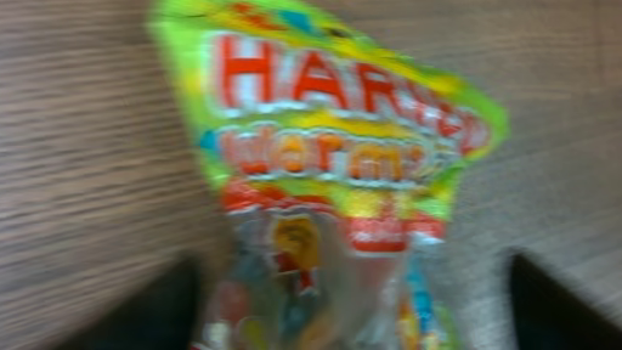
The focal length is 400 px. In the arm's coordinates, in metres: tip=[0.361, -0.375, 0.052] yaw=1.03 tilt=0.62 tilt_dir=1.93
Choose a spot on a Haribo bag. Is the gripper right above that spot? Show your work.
Haribo bag: at (340, 130)
Where the gripper would land: (296, 227)
Error right in the image ≈ 0.017 m
Error up in the image ≈ 0.036 m
Image right, in the arm's axes = (cos(yaw), sin(yaw)) = (cos(1.03), sin(1.03)) = (0.515, 0.857)
Image up, in the arm's axes = (-sin(yaw), cos(yaw)) = (-0.857, 0.515)
Move = error right × image right + error up × image up = 0.017 × (0.515, 0.857) + 0.036 × (-0.857, 0.515) = (-0.022, 0.033) m
Goal = tip + move = (0.361, -0.375) + (-0.022, 0.033) = (0.339, -0.342) m
Length of the move = √((-0.022)² + 0.033²) = 0.040 m
Lined up (within 0.02 m)? 0.040 ≥ 0.02, so no
